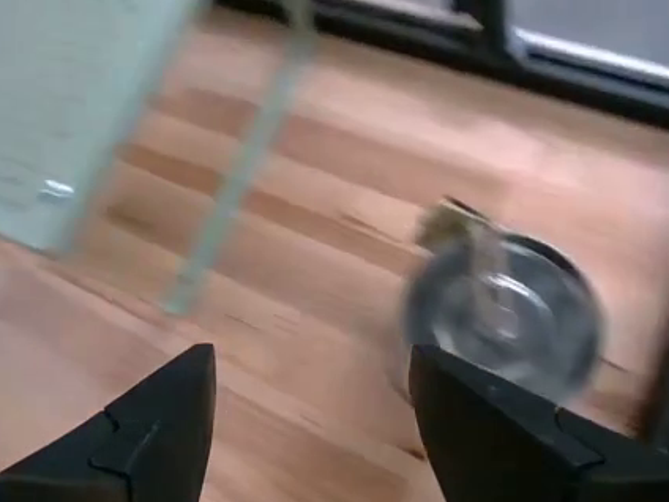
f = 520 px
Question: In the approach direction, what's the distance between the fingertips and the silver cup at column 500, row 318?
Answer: 9.2 cm

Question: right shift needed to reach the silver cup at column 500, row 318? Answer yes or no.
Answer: yes

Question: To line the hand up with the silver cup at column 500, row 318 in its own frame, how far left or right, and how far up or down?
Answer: 8.5 cm right, 3.4 cm down

